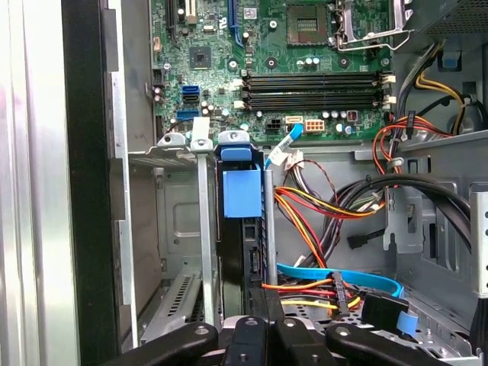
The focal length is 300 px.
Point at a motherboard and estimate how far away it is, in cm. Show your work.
Location: (258, 66)
Edge pixels: (153, 72), (388, 72)
Size in pixels = 388 - 153 = 235 px
Real size: about 23.8 cm
Distance = focal length * real size / size in pixels = 300 * 23.8 / 235 = 30.4 cm
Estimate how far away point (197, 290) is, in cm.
26.3
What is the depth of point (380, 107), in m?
0.314
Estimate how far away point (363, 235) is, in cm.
32.8
